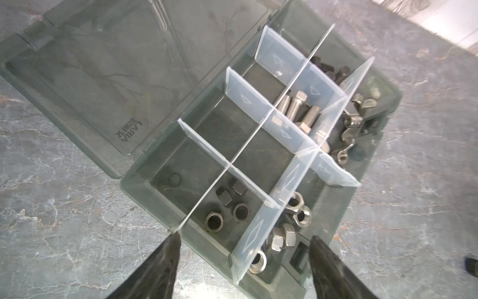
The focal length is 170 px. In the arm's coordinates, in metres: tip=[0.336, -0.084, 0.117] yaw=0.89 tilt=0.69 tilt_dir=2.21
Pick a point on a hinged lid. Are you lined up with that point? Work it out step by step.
Hinged lid: pixel (113, 64)
Where the gripper would land if it went straight down: (224, 211)
Offset right in the picture ≈ -0.142 m
Offset up in the picture ≈ 0.168 m
Picture right, in the arm's axes = (cos(yaw), sin(yaw)) = (cos(0.89), sin(0.89)) = (0.629, 0.777)
Picture up, in the arm's axes = (-sin(yaw), cos(yaw)) = (-0.777, 0.629)
Move = offset right × picture right + offset up × picture up = -0.142 × (0.629, 0.777) + 0.168 × (-0.777, 0.629) = (-0.220, -0.005) m
Goal = tip + move = (0.336, -0.084) + (-0.220, -0.005) = (0.116, -0.089) m
Distance to move = √((-0.220)² + (-0.005)²) = 0.220 m
Lined up (within 0.02 m)? 0.220 ≥ 0.02, so no
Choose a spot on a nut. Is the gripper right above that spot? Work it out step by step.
Nut: pixel (296, 203)
Where the gripper would land if it went straight down: (224, 211)
Offset right in the picture ≈ 0.088 m
Offset up in the picture ≈ 0.008 m
Picture right, in the arm's axes = (cos(yaw), sin(yaw)) = (cos(0.89), sin(0.89)) = (0.629, 0.777)
Picture up, in the arm's axes = (-sin(yaw), cos(yaw)) = (-0.777, 0.629)
Move = offset right × picture right + offset up × picture up = 0.088 × (0.629, 0.777) + 0.008 × (-0.777, 0.629) = (0.049, 0.073) m
Goal = tip + move = (0.336, -0.084) + (0.049, 0.073) = (0.385, -0.011) m
Distance to move = √(0.049² + 0.073²) = 0.088 m
Lined up (within 0.02 m)? 0.088 ≥ 0.02, so no
